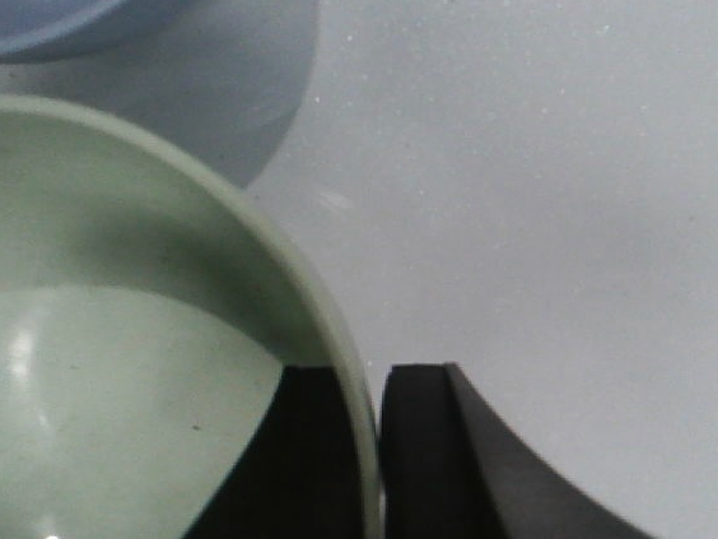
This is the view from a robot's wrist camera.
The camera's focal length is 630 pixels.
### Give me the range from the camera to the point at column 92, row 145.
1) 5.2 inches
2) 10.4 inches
1) 5.2 inches

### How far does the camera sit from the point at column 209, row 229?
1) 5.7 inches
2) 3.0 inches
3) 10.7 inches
1) 5.7 inches

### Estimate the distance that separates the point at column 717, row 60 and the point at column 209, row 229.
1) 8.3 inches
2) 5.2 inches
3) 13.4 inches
2) 5.2 inches

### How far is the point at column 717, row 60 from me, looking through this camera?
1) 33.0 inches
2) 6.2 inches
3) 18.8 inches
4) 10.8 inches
2) 6.2 inches

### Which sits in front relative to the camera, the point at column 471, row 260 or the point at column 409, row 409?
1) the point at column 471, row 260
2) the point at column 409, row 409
2) the point at column 409, row 409

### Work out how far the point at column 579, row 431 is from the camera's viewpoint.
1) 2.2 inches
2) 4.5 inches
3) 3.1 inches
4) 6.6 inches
4) 6.6 inches

